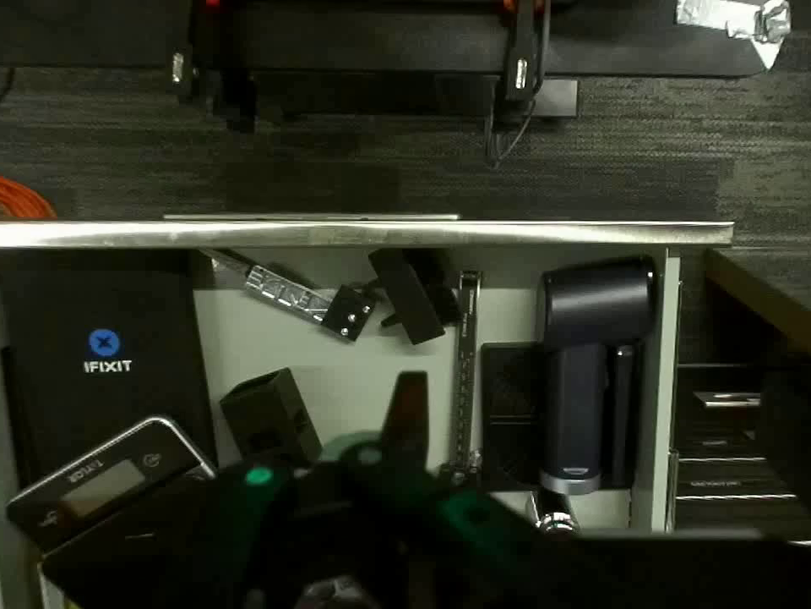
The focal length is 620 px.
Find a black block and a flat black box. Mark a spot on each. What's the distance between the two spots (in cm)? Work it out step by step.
Black block: pixel (271, 419), depth ≈ 45.9 cm
Flat black box: pixel (106, 397), depth ≈ 46.8 cm
Difference in the image plane ≈ 12.9 cm
Depth difference = 46.8 - 45.9 = 0.9 cm
Straight-line distance = √(difference in the image plane² + depth difference²) = √(12.9² + 0.9²) = 12.9 cm
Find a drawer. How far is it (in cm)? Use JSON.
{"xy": [443, 234], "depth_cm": 41.4}
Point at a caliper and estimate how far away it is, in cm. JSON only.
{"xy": [465, 373], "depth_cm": 50.0}
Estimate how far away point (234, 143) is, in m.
1.243
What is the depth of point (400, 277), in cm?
45.0
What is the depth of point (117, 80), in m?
1.214
